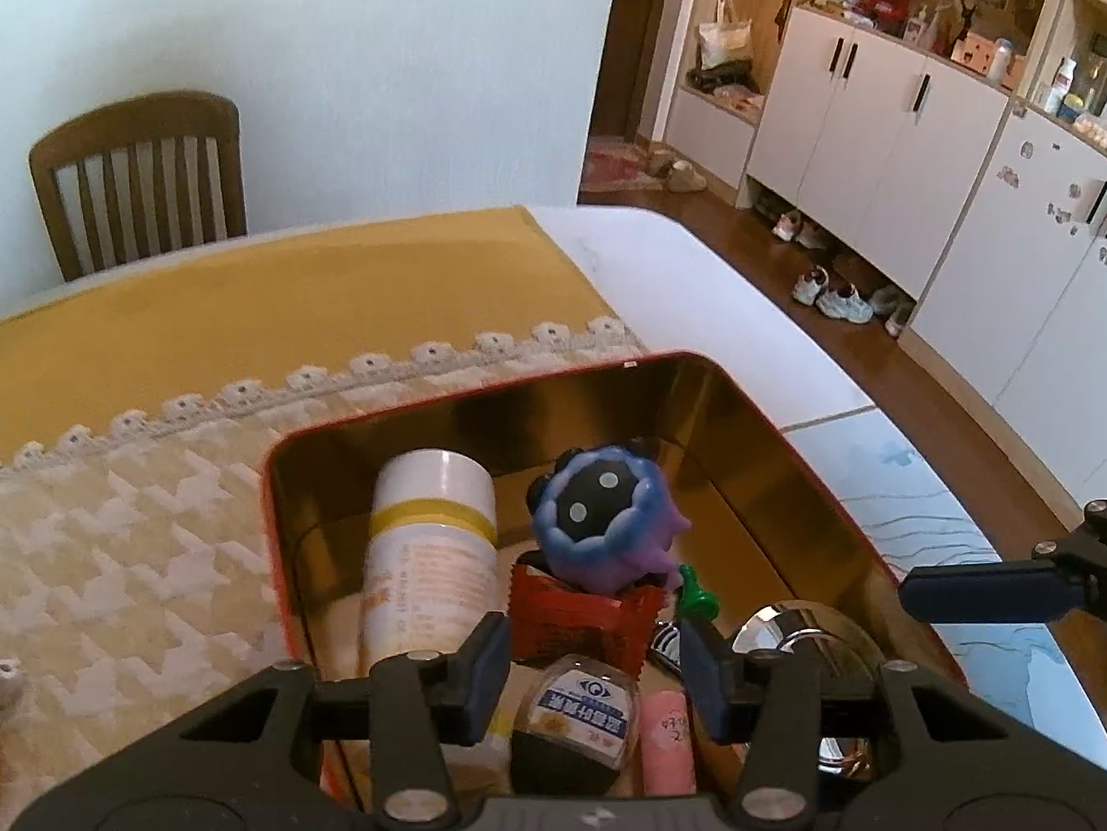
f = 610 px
The physical width of the blue-purple toy comes out to 0.049 m.
Going straight from the pink tube at (667, 736) to the white label at (432, 579) covers 0.089 m.
The camera's distance to the pink tube comes out to 0.183 m.
The white label at (432, 579) is at a depth of 0.171 m.
